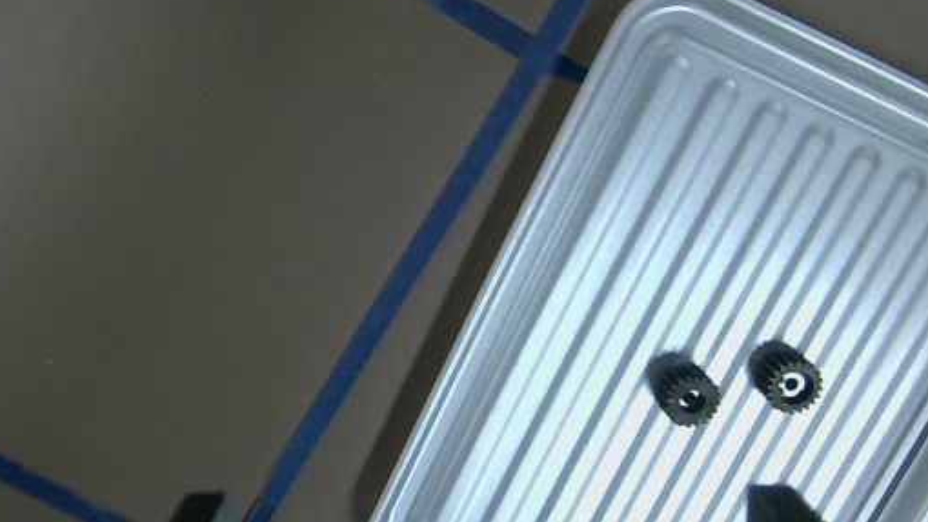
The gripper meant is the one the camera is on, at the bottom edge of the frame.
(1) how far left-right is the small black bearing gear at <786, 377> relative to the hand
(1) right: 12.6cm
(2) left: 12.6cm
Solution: 1
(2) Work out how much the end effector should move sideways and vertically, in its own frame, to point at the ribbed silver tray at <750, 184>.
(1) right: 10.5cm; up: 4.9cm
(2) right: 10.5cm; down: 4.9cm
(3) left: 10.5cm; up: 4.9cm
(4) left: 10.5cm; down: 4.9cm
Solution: 1
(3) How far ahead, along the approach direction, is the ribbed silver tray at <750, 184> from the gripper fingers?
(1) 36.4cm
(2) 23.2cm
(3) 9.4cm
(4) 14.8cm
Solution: 4
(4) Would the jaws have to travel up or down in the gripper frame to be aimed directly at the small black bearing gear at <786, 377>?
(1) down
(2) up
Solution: 1
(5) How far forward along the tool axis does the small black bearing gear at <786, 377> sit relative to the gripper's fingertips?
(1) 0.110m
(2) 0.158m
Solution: 2
